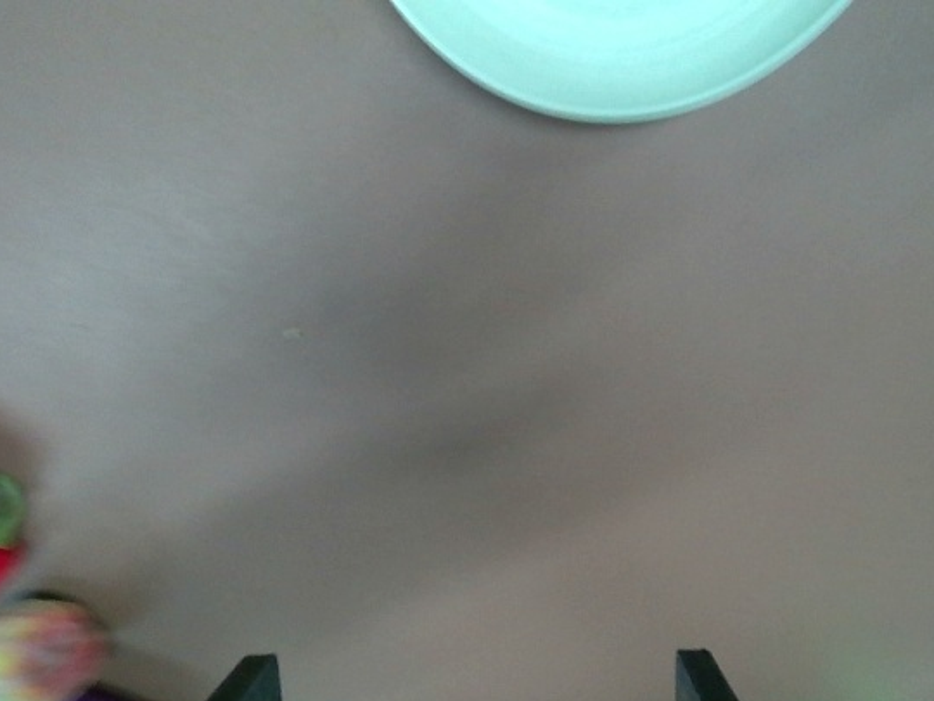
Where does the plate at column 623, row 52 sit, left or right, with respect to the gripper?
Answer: right
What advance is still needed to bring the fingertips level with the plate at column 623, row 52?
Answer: approximately 13.8 centimetres
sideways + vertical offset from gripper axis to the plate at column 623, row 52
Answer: 5.4 centimetres right, 19.8 centimetres up
